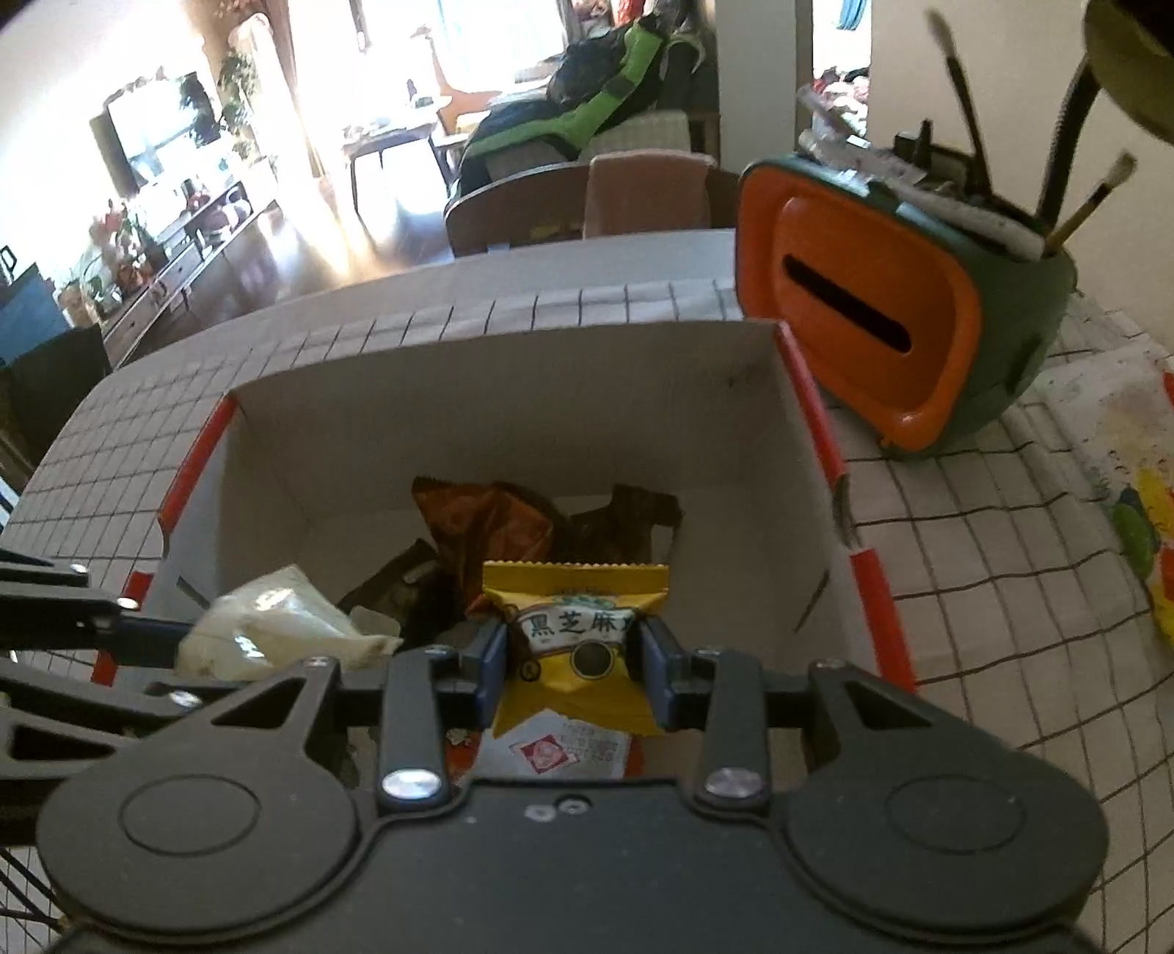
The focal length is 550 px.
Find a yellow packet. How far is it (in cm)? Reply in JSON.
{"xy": [569, 614], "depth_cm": 12.9}
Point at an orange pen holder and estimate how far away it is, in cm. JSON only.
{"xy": [915, 319], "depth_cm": 22.6}
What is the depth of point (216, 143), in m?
2.770
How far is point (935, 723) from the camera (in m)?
0.063
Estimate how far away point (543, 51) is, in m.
3.295
